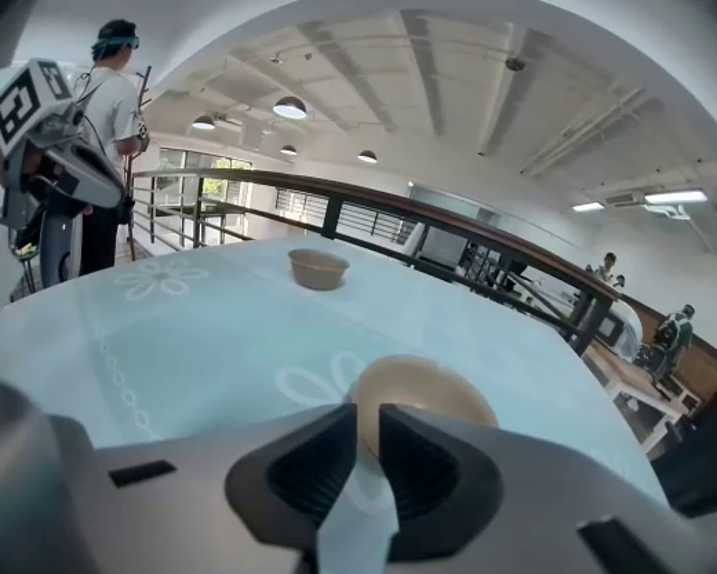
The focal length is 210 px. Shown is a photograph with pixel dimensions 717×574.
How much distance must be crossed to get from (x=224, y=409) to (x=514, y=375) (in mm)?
384

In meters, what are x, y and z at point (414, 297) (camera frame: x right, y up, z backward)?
(0.128, -0.023, -0.468)

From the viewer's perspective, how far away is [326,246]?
703 millimetres

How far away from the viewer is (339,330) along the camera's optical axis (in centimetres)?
27.7

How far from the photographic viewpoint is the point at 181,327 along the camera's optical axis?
0.193 m

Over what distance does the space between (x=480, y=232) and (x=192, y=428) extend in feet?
2.908

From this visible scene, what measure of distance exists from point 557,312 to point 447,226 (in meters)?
0.933

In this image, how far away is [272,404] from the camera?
0.495 feet

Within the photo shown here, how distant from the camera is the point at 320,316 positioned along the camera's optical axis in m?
0.298

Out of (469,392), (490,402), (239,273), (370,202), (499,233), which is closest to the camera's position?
(469,392)

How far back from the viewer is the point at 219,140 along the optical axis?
4807mm

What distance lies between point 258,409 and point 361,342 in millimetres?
150

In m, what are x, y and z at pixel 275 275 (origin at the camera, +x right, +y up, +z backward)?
(-0.162, 0.024, -0.389)

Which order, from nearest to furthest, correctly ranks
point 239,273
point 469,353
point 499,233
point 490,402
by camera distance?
point 490,402, point 469,353, point 239,273, point 499,233

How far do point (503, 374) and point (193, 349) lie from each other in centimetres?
40.8

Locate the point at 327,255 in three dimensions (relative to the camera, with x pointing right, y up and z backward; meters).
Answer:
(-0.065, 0.066, -0.436)

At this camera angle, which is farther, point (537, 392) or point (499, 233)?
point (499, 233)

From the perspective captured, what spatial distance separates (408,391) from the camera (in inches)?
6.32

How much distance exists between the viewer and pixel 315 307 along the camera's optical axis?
319mm

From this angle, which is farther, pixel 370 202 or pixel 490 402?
pixel 370 202

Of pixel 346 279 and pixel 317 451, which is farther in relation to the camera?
pixel 346 279

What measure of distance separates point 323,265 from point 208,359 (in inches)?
11.55

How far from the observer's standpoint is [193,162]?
4.898 m
